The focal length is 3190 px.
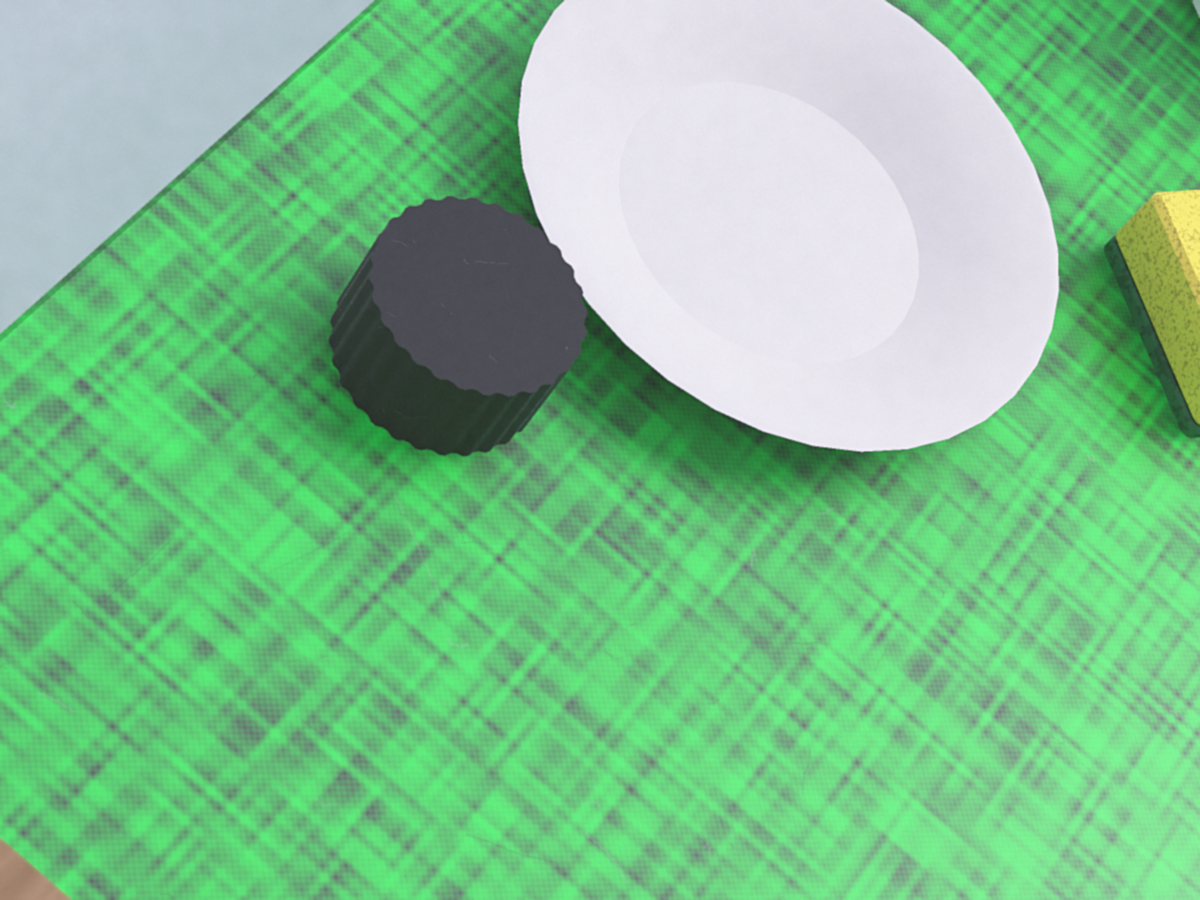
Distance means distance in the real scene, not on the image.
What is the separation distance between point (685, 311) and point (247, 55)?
2.858 feet

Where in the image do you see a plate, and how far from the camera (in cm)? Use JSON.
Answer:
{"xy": [793, 211], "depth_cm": 88.5}

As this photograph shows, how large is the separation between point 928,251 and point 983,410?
6.2cm

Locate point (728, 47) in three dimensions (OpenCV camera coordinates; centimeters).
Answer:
(3.6, -11.4, 89.9)

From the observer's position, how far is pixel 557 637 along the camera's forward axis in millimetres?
790

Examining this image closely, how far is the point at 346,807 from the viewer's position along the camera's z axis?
743mm

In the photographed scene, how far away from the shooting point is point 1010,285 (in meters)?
0.888

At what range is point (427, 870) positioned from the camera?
0.744 meters

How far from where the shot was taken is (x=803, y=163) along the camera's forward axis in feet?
2.936

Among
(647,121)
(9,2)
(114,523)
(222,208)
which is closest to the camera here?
(114,523)

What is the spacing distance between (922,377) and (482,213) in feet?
0.449

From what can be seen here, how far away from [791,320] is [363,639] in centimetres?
16.7

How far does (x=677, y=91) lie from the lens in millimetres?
889

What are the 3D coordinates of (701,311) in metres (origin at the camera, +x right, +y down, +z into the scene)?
(0.027, -0.037, 0.854)

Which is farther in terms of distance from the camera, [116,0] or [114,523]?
[116,0]

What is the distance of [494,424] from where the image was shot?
795 millimetres

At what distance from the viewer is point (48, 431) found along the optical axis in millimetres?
761

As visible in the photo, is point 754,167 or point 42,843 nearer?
point 42,843
